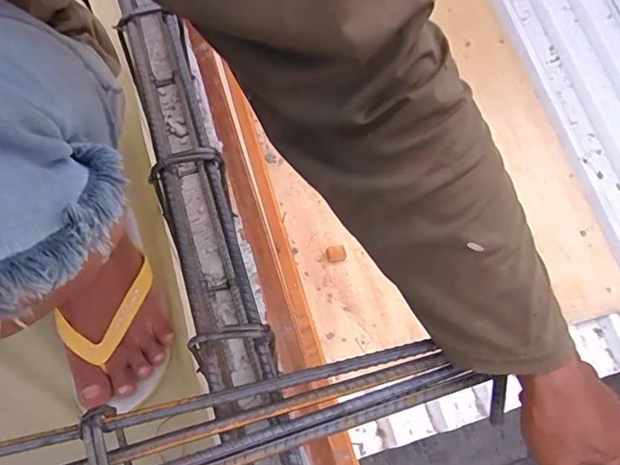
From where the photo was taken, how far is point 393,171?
12.07 inches

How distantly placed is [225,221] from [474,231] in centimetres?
24.9

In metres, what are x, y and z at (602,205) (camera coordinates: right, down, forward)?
(1.191, -0.107, 1.975)

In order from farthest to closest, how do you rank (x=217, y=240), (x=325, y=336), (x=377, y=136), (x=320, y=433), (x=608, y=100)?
(x=608, y=100) > (x=325, y=336) > (x=217, y=240) > (x=320, y=433) > (x=377, y=136)

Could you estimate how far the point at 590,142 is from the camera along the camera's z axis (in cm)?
206.1

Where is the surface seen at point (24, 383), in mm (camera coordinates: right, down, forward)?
(-290, 154, 471)

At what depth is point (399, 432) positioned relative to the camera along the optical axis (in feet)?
4.863

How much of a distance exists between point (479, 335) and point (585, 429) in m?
0.093

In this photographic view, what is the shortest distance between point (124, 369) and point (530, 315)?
0.367 m

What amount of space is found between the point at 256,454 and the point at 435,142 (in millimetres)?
269

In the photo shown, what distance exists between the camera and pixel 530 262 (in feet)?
1.019

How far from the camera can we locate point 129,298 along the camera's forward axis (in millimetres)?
470

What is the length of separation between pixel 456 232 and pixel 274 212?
4.502ft

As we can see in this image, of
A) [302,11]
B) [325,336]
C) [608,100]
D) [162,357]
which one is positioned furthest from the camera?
[608,100]

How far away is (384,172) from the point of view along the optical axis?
311 mm

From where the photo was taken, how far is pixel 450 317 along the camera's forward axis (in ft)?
1.128

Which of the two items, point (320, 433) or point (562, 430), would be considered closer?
point (562, 430)

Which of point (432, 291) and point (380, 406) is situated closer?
point (432, 291)

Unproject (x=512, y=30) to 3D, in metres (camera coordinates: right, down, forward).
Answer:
(0.920, -0.916, 2.258)

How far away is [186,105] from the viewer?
1.783ft

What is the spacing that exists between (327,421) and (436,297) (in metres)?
0.137

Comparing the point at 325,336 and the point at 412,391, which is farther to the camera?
the point at 325,336

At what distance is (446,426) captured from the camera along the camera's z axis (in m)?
1.510
